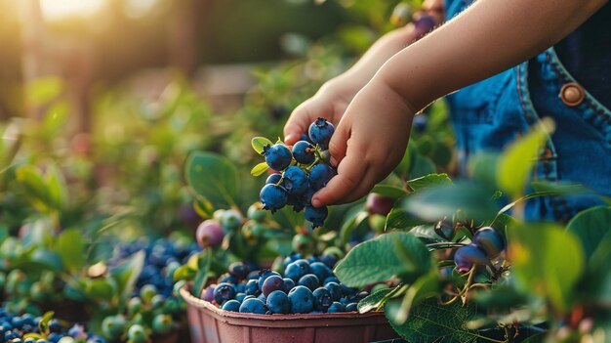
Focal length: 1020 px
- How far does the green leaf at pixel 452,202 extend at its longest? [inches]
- 1.7 inches.
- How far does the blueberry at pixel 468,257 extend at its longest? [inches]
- 0.7 inches.
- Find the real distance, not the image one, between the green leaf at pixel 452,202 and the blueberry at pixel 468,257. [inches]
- 4.8 inches.
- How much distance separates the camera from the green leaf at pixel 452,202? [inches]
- 18.6 inches.
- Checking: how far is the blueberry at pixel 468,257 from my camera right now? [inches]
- 23.1 inches.
